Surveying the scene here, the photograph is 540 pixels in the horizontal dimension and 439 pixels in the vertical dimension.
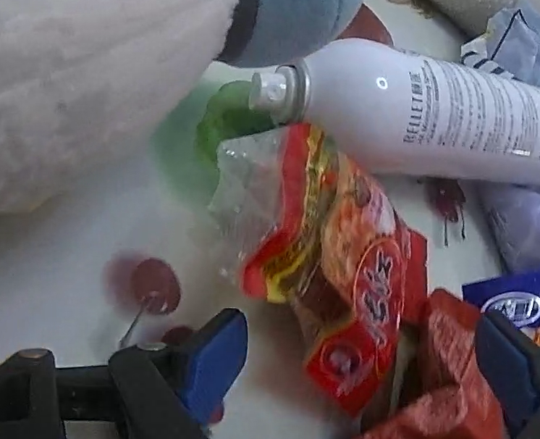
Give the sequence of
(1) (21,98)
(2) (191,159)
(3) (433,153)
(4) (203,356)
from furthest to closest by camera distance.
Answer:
(3) (433,153), (2) (191,159), (4) (203,356), (1) (21,98)

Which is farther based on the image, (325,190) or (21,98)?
(325,190)

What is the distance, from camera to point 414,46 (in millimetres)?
353

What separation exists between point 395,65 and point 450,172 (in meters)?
0.061

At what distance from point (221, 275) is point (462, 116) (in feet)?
0.410

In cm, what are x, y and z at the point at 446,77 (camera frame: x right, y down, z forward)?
(7.6, -6.3, 22.4)

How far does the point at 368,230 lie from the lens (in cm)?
19.8

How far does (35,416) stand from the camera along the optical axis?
0.247 ft

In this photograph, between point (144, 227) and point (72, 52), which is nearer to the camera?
point (72, 52)

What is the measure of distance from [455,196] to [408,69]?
113mm

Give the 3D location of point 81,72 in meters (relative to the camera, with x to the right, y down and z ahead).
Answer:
(-0.033, -0.025, 0.088)

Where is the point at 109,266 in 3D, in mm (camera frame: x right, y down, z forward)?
(-51, 15, 167)

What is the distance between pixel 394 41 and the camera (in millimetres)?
339

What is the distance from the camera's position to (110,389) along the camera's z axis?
0.095 meters

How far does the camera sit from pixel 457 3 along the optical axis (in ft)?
1.236

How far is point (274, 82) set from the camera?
0.688ft

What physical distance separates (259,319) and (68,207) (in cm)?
7.6

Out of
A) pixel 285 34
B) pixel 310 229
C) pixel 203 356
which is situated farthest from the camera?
pixel 310 229

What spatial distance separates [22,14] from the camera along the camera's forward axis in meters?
0.075

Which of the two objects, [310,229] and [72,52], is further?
[310,229]

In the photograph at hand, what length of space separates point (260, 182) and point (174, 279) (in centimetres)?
4.3

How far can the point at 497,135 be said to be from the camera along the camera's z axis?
0.237 meters

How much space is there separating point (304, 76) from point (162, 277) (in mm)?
94
